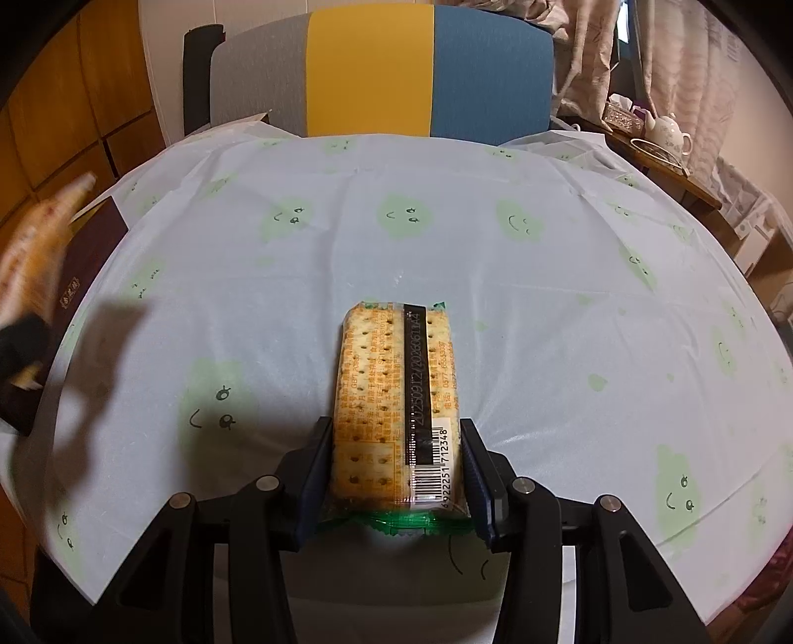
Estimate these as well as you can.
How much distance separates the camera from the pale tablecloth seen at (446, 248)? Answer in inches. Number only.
8

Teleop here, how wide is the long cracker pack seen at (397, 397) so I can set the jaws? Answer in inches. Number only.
2

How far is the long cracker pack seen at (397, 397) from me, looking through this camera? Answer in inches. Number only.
4

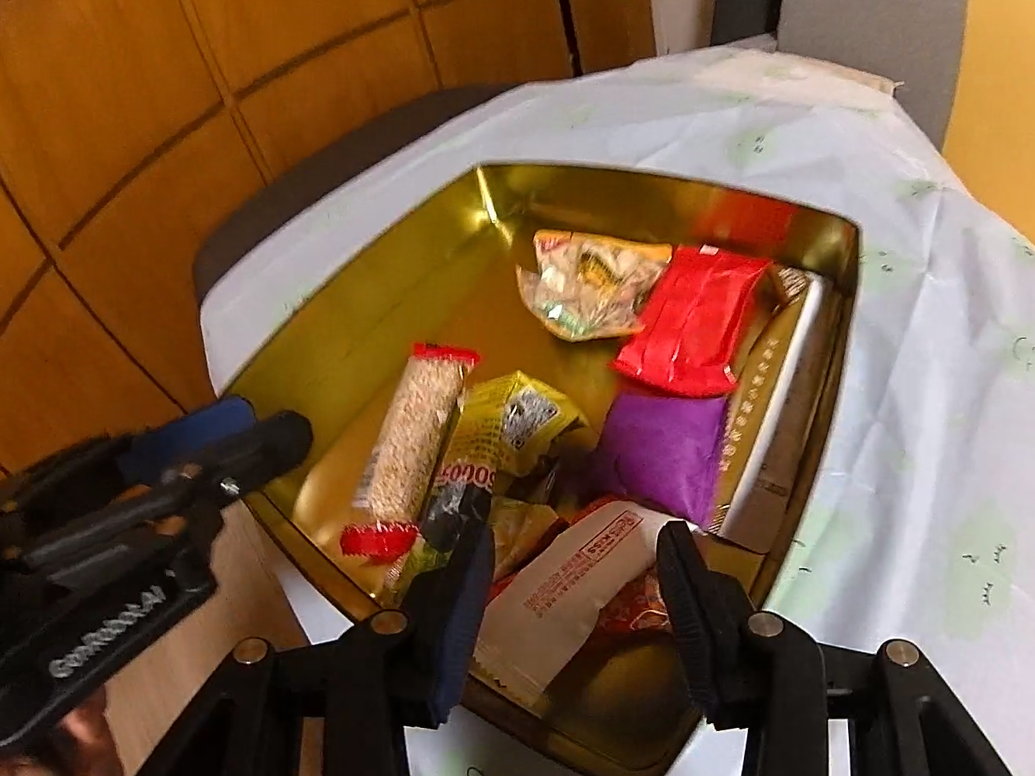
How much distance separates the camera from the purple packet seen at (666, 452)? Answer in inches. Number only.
7

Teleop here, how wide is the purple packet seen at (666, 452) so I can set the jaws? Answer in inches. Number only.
2

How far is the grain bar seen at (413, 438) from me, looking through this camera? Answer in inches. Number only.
8

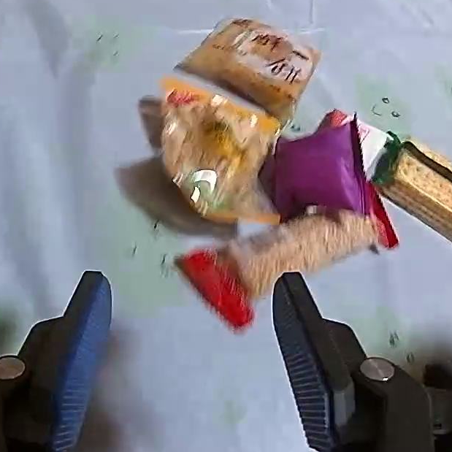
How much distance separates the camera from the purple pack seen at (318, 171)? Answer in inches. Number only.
9

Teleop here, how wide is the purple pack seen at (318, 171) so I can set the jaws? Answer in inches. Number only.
2

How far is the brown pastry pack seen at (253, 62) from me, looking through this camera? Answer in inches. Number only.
12

